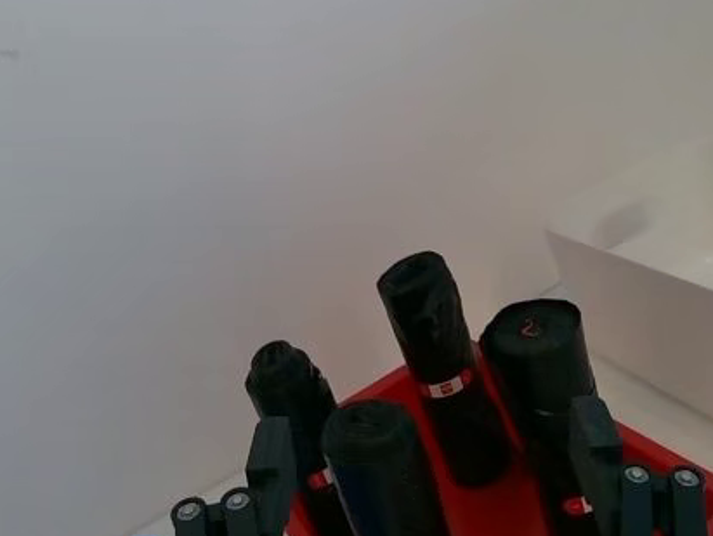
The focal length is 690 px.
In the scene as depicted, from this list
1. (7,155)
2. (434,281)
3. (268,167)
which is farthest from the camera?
(268,167)

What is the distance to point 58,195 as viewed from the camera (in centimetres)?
45.7

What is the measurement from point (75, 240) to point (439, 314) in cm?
25.0

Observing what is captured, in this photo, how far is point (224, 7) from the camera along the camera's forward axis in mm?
468

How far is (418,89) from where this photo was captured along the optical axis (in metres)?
0.546

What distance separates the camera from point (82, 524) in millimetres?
524

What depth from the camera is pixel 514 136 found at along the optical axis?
598 mm

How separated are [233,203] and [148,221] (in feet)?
0.199

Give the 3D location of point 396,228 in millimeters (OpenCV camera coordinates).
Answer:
(34, -34, 572)

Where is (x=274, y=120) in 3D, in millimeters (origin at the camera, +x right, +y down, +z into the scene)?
(-60, -110, 504)

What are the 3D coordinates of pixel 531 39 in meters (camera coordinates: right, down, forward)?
(0.154, -0.202, 0.579)

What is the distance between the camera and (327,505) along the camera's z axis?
0.395m

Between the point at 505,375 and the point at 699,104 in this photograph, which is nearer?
the point at 505,375

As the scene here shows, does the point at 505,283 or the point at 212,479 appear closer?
the point at 212,479

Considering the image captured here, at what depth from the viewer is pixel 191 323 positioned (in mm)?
519

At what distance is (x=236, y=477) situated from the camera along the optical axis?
1.864 feet

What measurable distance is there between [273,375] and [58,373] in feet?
0.660

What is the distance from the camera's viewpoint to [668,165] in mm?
572

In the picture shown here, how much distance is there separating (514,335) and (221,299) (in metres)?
0.268

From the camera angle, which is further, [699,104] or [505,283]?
[699,104]

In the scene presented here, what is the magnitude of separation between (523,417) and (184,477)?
323mm

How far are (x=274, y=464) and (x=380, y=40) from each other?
0.414 meters

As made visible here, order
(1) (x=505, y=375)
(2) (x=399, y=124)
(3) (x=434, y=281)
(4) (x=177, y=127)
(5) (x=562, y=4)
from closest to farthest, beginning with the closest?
(1) (x=505, y=375)
(3) (x=434, y=281)
(4) (x=177, y=127)
(2) (x=399, y=124)
(5) (x=562, y=4)
